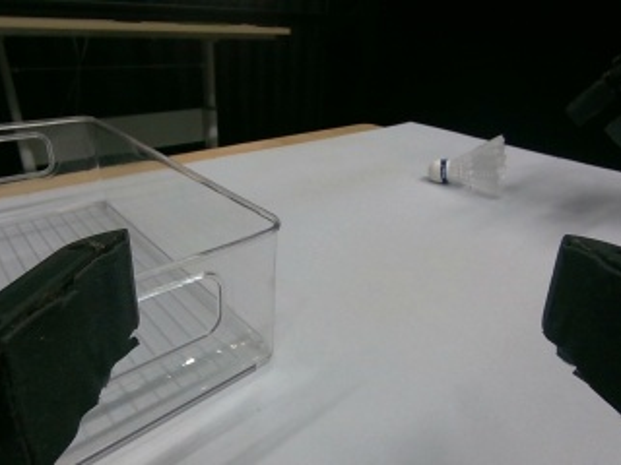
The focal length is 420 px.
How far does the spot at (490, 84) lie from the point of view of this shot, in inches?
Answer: Estimated at 39 inches.
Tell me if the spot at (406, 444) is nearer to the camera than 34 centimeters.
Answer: Yep
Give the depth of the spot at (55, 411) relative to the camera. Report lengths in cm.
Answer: The camera is 6 centimeters from the spot at (55, 411).
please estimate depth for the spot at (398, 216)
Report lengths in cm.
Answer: About 39 centimeters from the camera.
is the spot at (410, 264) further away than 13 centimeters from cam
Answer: Yep
